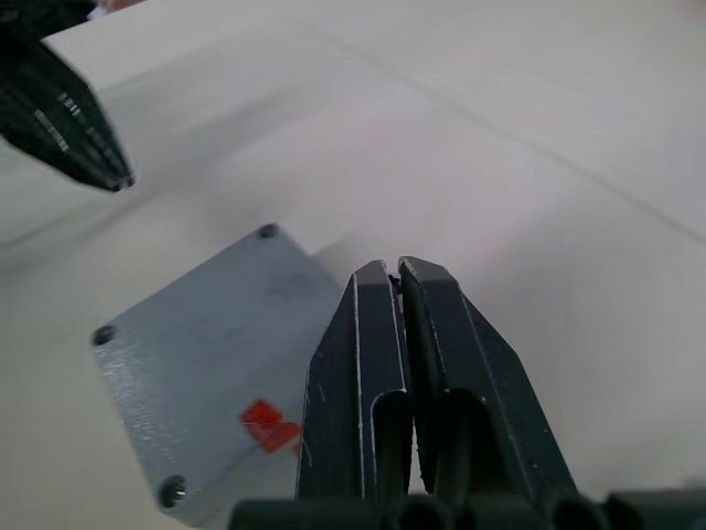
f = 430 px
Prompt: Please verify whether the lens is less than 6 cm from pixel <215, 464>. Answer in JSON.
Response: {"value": false}

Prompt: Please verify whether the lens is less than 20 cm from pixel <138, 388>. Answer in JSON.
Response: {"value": true}

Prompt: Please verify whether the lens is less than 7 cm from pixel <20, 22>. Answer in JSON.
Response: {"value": false}

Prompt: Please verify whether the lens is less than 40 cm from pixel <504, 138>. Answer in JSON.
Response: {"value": true}

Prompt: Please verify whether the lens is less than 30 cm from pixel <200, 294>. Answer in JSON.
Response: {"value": true}

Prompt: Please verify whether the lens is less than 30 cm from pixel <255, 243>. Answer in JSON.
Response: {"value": true}

